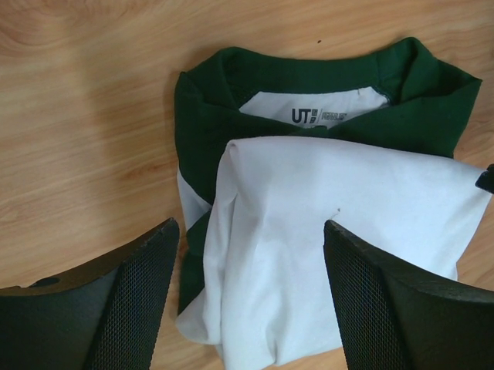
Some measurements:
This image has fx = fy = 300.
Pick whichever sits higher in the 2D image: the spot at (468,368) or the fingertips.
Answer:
the fingertips
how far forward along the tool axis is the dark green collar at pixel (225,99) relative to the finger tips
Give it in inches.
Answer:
3.1 inches
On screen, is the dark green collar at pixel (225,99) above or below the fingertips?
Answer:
above
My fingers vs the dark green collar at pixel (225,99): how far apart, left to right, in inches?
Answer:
0.6 inches to the left
